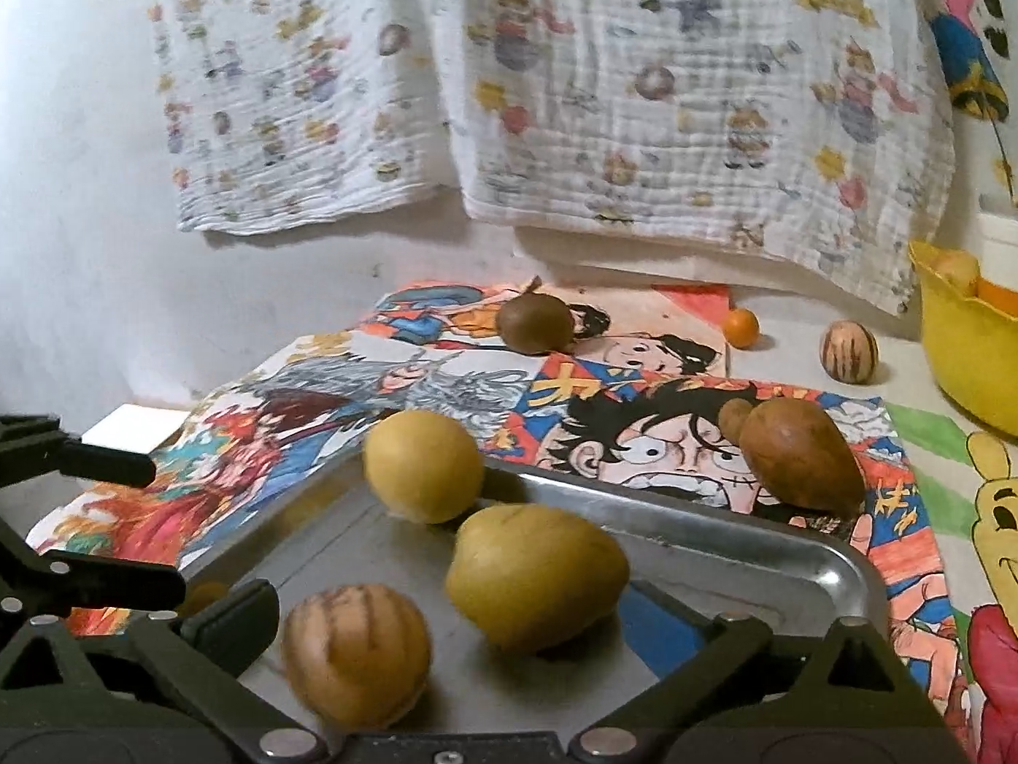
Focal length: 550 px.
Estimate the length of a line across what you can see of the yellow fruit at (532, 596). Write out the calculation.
Physical size ~ 5.4 cm
Opposite edges: (519, 652), (555, 508)
Apparent size = sqrt((555 - 519)**2 + (652 - 508)**2) = 148 px
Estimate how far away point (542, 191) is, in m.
0.449
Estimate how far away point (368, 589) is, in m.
0.182
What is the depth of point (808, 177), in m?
0.340
